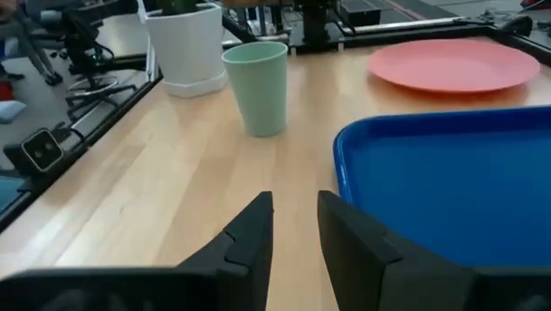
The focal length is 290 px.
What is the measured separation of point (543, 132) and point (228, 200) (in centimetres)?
35.7

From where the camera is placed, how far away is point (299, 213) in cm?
27.5

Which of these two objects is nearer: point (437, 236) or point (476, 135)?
point (437, 236)

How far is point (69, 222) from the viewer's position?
301mm

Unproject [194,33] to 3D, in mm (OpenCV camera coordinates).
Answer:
(-135, -202, 483)

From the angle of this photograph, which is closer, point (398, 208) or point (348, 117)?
point (398, 208)

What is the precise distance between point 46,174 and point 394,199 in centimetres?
41.5

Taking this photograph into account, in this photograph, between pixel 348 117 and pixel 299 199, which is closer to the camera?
pixel 299 199

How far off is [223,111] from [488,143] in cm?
35.8

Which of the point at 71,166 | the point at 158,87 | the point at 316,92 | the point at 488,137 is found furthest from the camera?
the point at 158,87

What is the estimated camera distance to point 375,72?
1.673 feet

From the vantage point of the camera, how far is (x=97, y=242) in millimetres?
274

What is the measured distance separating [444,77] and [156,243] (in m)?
0.484

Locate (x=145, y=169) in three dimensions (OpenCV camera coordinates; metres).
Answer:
(-0.163, 0.017, 0.364)

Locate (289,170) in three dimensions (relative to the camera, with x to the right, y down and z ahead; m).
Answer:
(0.015, 0.017, 0.329)

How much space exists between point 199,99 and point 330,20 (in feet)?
1.408

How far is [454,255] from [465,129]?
7.24 inches

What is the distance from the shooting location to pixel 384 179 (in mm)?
299

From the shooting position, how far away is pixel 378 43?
67.5 centimetres

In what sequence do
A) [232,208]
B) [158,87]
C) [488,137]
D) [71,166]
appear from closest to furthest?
[232,208] < [488,137] < [71,166] < [158,87]

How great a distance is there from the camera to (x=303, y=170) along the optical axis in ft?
1.070

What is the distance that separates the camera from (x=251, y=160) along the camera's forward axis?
13.87 inches

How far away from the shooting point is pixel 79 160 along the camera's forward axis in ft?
1.323
